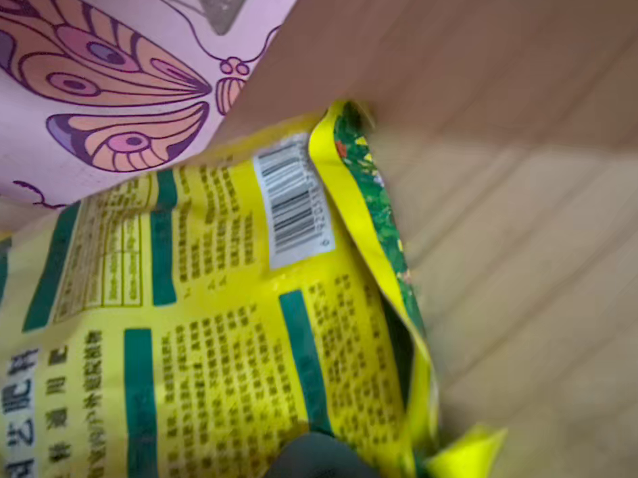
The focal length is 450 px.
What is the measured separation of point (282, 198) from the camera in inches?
4.88

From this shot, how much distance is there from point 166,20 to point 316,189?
263mm

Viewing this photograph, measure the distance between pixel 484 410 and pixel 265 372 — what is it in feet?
0.165

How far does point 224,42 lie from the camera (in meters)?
0.355

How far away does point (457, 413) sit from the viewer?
93 millimetres

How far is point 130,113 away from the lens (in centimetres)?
36.3

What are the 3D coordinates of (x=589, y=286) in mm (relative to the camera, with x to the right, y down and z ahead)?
(51, 8, 80)

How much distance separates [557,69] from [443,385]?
7.0cm

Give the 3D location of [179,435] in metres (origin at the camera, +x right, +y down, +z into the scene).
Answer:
(-0.031, 0.042, 0.107)

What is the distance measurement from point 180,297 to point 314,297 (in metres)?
0.036

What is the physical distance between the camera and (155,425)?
109 mm

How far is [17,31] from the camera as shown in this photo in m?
0.303

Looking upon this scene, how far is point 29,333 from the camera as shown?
0.408 feet

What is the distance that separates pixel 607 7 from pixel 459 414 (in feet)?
0.280

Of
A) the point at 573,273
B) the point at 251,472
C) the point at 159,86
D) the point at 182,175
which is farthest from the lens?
the point at 159,86

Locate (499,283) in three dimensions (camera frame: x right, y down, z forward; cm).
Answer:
(3.9, 0.9, 9.3)

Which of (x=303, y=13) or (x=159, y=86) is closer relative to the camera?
(x=303, y=13)

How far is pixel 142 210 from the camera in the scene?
137 mm

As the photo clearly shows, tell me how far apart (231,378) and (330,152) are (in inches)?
2.30

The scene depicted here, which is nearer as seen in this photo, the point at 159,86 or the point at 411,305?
the point at 411,305

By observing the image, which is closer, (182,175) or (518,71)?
(518,71)

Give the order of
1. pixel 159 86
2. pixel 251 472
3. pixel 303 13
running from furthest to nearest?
1. pixel 159 86
2. pixel 303 13
3. pixel 251 472

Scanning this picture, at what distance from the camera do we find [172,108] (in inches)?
14.71
